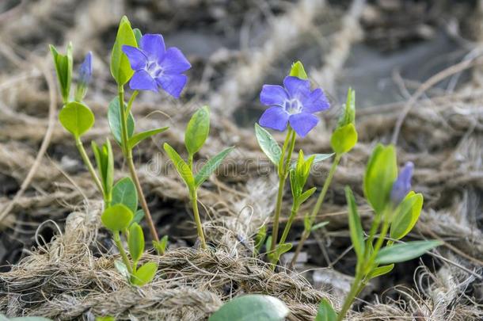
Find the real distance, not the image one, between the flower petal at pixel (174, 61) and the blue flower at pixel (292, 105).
Approximately 6.3 cm.
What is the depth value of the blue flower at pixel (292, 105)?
Approximately 42.4 cm.
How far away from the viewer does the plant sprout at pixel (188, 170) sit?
Approximately 43.0 cm.
